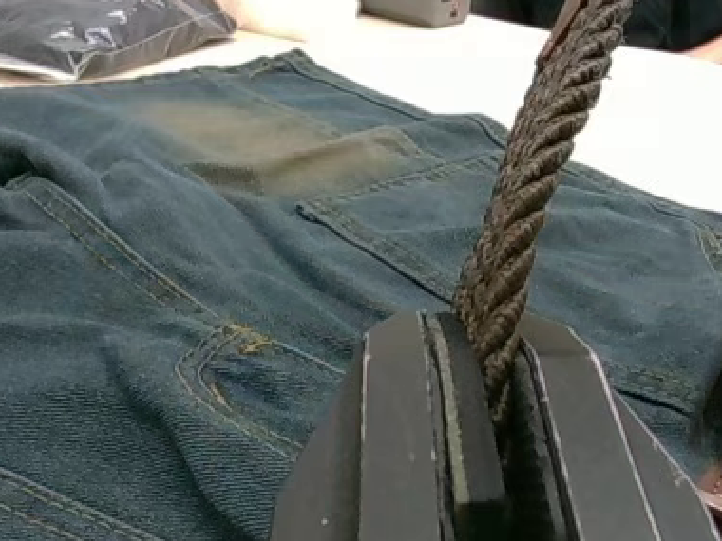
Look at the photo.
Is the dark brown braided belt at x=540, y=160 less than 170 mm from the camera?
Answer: yes
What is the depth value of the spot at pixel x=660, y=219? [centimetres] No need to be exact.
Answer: around 36 cm
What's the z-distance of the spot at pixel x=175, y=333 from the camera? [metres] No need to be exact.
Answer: around 0.24 m
